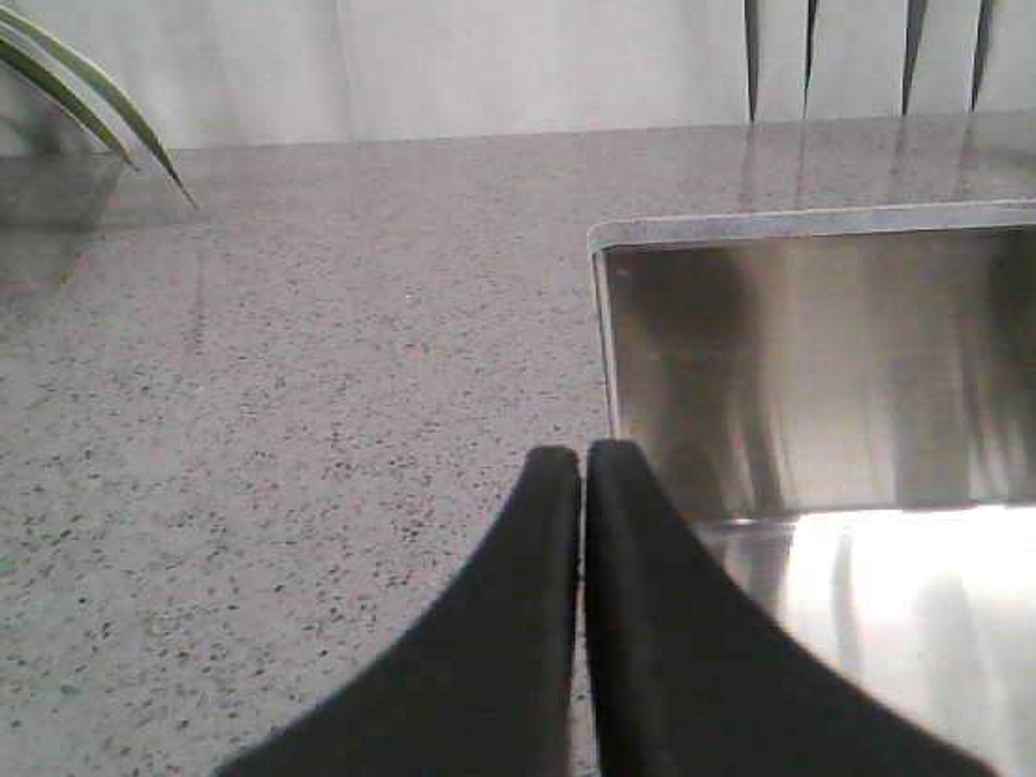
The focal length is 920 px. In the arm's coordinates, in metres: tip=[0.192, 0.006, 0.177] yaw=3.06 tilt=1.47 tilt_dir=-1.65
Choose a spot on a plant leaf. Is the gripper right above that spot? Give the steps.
Plant leaf: at (85, 70)
Going straight down, the gripper lands at: (583, 524)
Offset right in the image ≈ -0.231 m
Offset up in the image ≈ 0.351 m
Image right, in the arm's axes = (cos(yaw), sin(yaw)) = (cos(3.06), sin(3.06)) = (-0.997, 0.082)
Image up, in the arm's axes = (-sin(yaw), cos(yaw)) = (-0.082, -0.997)
Move = offset right × image right + offset up × image up = -0.231 × (-0.997, 0.082) + 0.351 × (-0.082, -0.997) = (0.202, -0.369) m
Goal = tip + move = (0.192, 0.006) + (0.202, -0.369) = (0.394, -0.363) m
Length of the move = √(0.202² + (-0.369)²) = 0.421 m
Lined up (within 0.02 m)? 0.421 ≥ 0.02, so no
